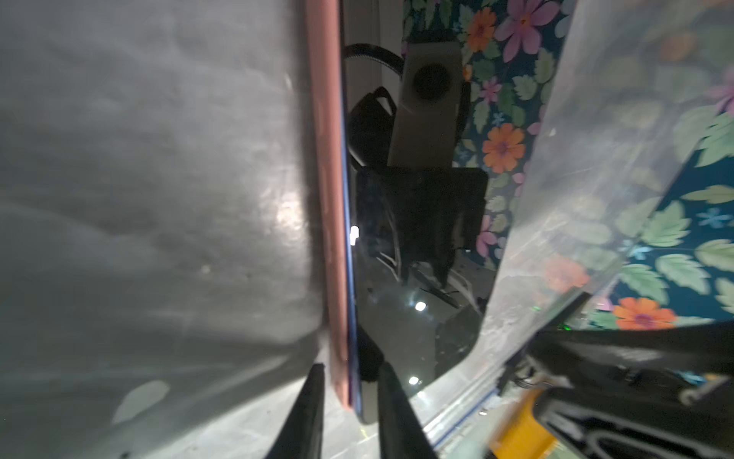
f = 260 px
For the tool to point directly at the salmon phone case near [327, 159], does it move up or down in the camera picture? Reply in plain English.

Going by the hand-eye camera, the hand must shift toward the salmon phone case near [327, 159] up.

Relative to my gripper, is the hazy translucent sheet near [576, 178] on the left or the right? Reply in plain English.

Aligning the TCP with the hazy translucent sheet near [576, 178] requires a shift to the right.

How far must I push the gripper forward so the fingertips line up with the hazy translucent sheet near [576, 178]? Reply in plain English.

The forward offset of the hazy translucent sheet near [576, 178] from the gripper's fingertips along the approach axis is 3.7 inches.

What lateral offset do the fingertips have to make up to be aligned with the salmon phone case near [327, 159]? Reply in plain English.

Measured sideways from the fingers, the position of the salmon phone case near [327, 159] is 0.2 inches left.

